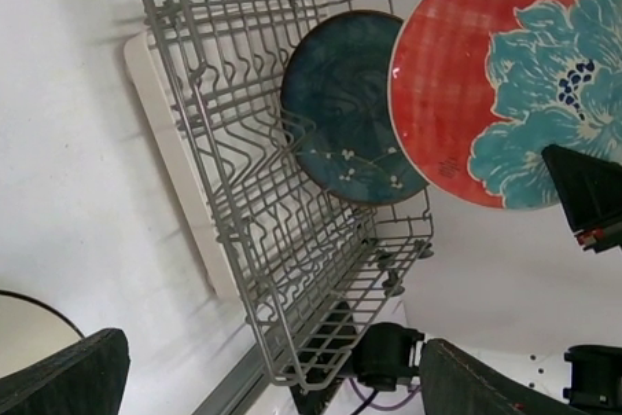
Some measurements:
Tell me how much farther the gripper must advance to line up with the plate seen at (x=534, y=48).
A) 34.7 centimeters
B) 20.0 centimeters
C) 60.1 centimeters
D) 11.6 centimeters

A) 34.7 centimeters

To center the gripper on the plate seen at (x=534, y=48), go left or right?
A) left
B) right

B) right

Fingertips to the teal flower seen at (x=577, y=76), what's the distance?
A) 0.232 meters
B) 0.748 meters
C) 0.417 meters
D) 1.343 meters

C) 0.417 meters

